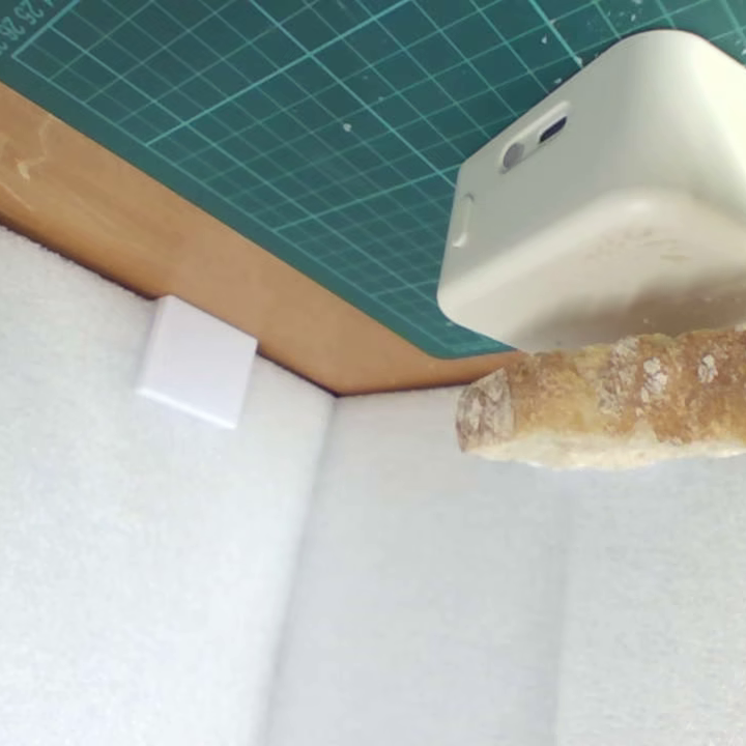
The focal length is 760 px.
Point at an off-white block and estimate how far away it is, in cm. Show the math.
Location: (200, 350)
Edge pixels: (148, 342), (247, 380)
Size in the image = sqrt((247 - 148)**2 + (380 - 342)**2) = 106 px
Physical size ~ 7.8 cm
Distance from the camera = focal length * physical size / size in the image = 760 * 7.8 / 106 = 55.9 cm
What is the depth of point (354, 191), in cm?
35.1
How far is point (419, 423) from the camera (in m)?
0.572
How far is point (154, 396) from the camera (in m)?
0.510
